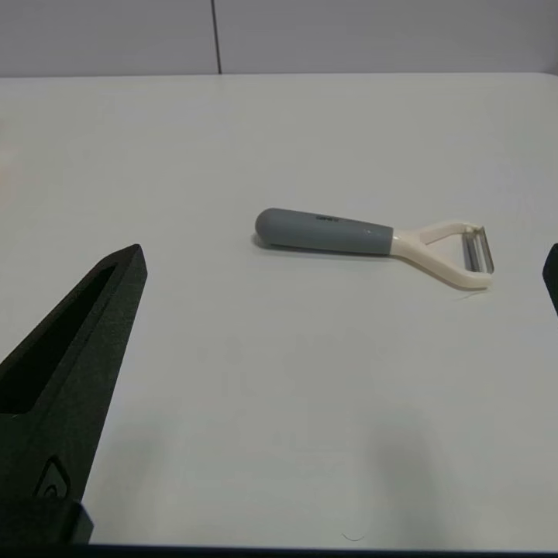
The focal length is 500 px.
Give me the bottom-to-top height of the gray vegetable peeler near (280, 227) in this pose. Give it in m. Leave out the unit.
0.021

